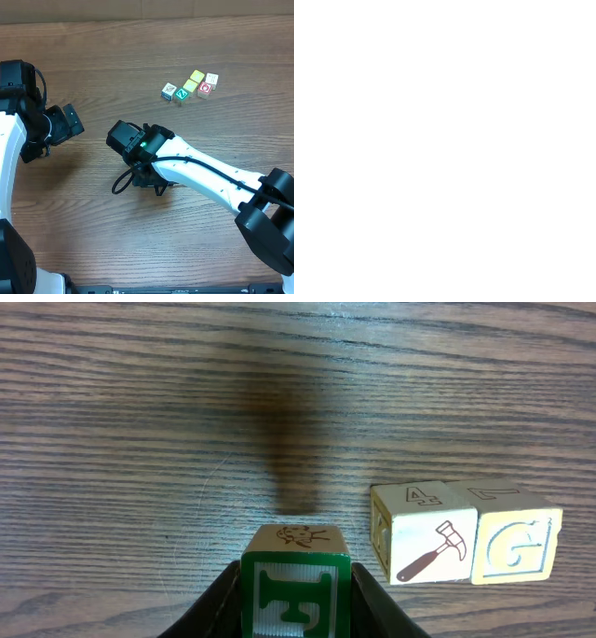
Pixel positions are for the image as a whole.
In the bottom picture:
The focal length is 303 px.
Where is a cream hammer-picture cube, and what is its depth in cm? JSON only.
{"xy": [424, 546], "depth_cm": 10.6}
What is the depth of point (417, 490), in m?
0.123
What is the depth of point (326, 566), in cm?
8.3
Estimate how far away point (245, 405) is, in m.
0.120
